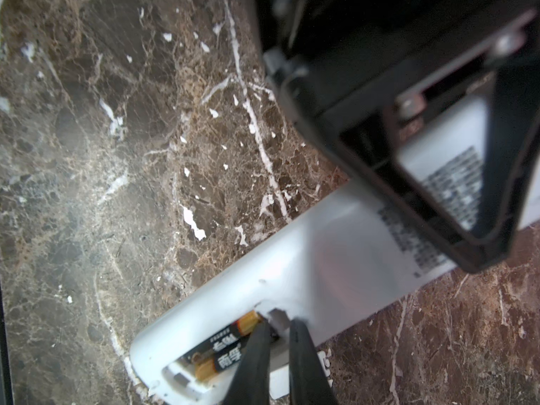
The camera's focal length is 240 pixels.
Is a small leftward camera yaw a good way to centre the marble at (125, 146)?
yes
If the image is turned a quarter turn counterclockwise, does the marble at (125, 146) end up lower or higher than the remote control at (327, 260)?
lower
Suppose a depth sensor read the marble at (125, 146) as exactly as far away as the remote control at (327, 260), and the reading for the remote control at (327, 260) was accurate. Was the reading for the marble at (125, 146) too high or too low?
too low
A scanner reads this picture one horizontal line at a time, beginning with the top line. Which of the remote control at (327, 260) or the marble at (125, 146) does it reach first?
the marble
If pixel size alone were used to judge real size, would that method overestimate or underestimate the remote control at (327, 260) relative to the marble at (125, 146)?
overestimate
